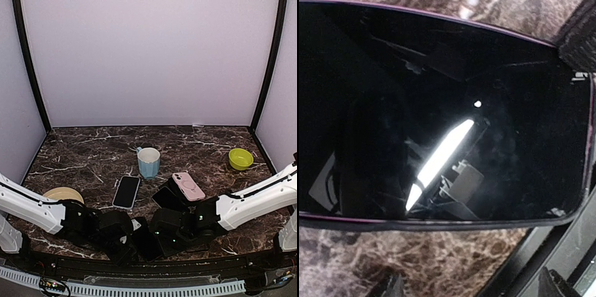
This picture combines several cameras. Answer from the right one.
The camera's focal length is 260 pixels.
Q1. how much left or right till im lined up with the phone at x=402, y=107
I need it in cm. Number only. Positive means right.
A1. -2.2

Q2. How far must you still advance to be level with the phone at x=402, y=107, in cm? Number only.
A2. 1.6

